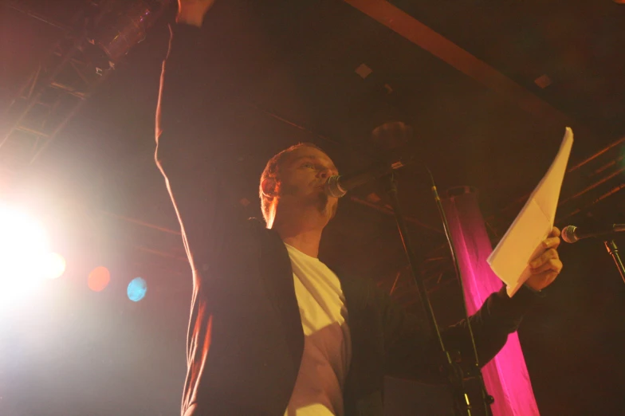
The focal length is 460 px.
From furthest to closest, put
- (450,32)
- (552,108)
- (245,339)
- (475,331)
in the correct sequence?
(552,108) → (450,32) → (475,331) → (245,339)

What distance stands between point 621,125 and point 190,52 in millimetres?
4560

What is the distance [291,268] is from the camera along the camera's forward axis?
150cm

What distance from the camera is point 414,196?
5426mm

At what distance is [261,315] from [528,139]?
4246 millimetres

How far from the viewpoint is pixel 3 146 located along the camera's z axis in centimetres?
387

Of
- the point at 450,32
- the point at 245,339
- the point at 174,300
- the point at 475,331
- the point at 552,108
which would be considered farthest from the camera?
the point at 174,300

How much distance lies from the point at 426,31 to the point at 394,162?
2637mm

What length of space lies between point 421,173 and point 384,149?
3738 mm

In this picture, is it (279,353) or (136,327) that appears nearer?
(279,353)

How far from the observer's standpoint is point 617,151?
4.58 metres

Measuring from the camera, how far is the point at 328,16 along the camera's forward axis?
344 cm

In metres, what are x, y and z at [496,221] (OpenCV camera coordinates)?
(2.25, 0.17, 5.64)

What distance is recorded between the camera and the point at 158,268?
546 centimetres

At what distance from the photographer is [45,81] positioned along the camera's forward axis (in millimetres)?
3518

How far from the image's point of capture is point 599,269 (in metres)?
5.28

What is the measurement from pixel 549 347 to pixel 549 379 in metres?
0.37

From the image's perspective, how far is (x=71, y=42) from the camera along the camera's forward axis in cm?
336

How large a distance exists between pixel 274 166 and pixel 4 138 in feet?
9.80

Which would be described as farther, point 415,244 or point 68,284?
point 415,244

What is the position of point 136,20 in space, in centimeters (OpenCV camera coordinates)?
(-123, -131, 321)

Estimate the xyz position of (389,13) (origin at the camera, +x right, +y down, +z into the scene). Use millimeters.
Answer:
(576, -1459, 3443)

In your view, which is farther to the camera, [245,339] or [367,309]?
[367,309]
